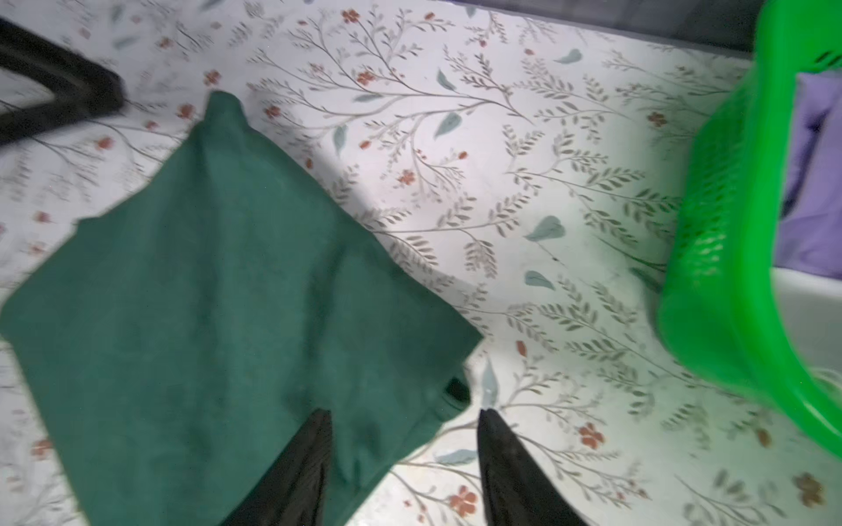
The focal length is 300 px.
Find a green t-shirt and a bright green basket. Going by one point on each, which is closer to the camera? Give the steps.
Green t-shirt: at (220, 309), depth ~ 19.7 cm
Bright green basket: at (706, 331), depth ~ 15.6 cm
Depths: 15.6 < 19.7
Answer: bright green basket
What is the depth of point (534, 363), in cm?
20.4
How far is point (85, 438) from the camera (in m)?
0.188
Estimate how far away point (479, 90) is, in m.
0.268
